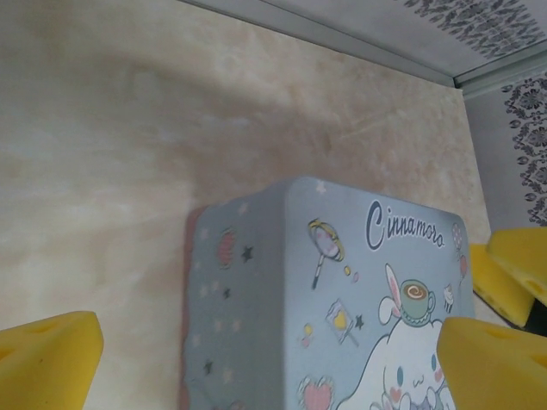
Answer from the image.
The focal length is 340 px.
Is the spot at 428,104 at less than 0.3 meters from the camera? Return JSON.
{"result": false}
Do you think the spot at 365,102 or the spot at 523,141 is closer to the camera? Return JSON.
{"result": "spot at 365,102"}
Which one is farther, camera-wise: the spot at 330,337 or the spot at 436,304? Return JSON.
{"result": "spot at 436,304"}
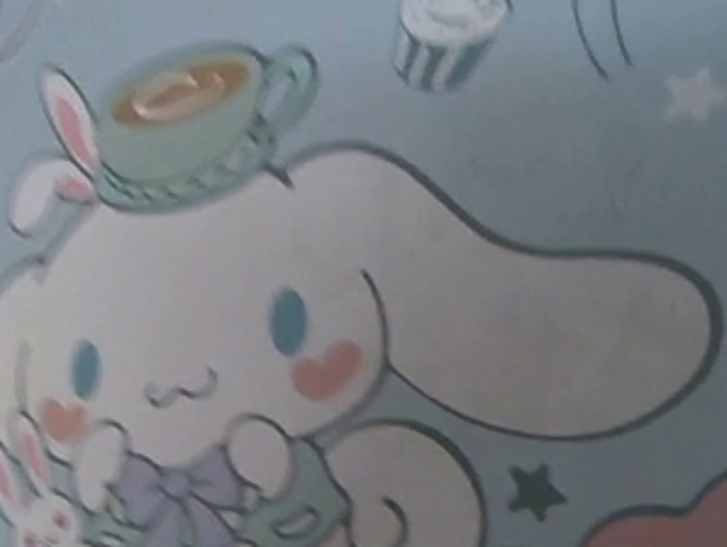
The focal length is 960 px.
Is the spot at 491,101 at less than 0.24 meters from the camera? Return JSON.
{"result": true}
Do you think the spot at 625,262 or the spot at 303,96 is closer to the camera? Return JSON.
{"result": "spot at 625,262"}
Which one is farther, camera-wise: the spot at 679,291 or the spot at 25,372? Return JSON.
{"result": "spot at 25,372"}
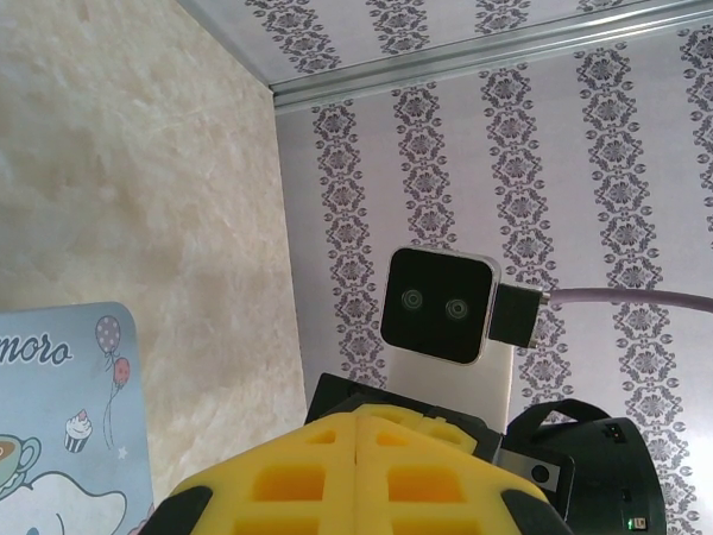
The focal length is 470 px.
Is the spot at 657,240 at less than 0.4 meters from the camera? Return JSON.
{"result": false}
Do you think the spot at 260,10 or the spot at 469,56 is closer to the camera? Return JSON.
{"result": "spot at 260,10"}
Which one is farther, camera-wise: the spot at 591,201 or the spot at 187,340? Return JSON.
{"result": "spot at 591,201"}
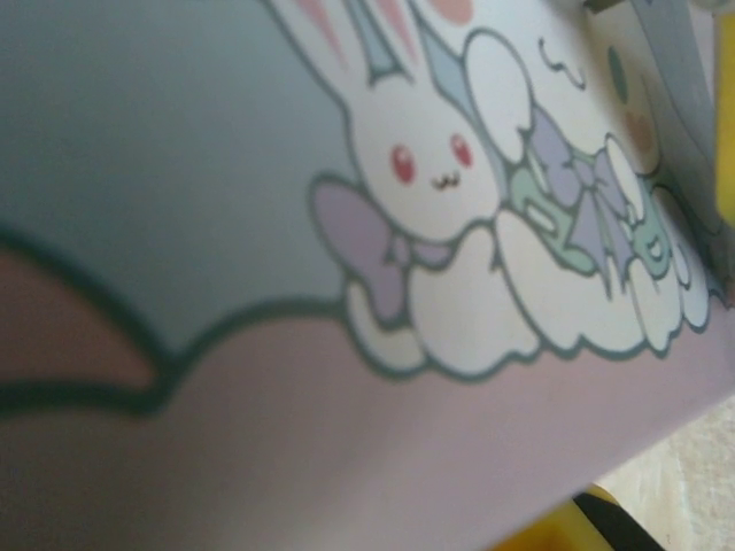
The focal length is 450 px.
Is the spot at 672,455 at less than 0.1 meters from the camera? Return JSON.
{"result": false}
Do you think the spot at 640,464 or the spot at 691,484 is closer to the camera? Return JSON.
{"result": "spot at 640,464"}
